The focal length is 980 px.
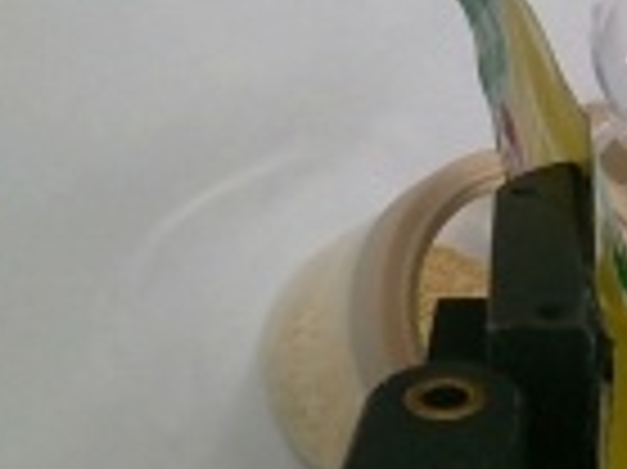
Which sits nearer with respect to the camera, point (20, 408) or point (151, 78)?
point (20, 408)

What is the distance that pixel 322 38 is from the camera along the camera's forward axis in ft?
1.060

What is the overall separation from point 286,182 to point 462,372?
233 millimetres

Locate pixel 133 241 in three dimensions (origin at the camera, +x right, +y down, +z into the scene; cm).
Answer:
(-4.8, 0.2, 29.1)

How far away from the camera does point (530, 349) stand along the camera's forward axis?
0.079 meters

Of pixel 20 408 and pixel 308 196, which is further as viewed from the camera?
pixel 308 196

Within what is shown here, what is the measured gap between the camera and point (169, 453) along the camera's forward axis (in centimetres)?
28.1

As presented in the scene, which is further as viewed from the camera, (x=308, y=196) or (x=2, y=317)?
(x=308, y=196)

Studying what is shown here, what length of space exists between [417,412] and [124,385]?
0.713 feet

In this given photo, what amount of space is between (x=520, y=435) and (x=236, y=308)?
9.00 inches

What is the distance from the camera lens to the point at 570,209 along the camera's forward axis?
0.343ft

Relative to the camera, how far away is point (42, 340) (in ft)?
0.913

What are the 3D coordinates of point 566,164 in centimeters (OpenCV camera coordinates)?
(3.3, -0.9, 12.4)

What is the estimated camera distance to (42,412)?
0.900ft

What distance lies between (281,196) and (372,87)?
0.049m

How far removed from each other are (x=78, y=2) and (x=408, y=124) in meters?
0.104

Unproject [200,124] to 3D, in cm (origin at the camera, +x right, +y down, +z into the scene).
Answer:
(-3.2, -3.3, 30.5)

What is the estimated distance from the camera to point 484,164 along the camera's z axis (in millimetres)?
220

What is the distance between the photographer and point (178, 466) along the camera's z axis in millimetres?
280

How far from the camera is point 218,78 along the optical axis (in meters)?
0.309
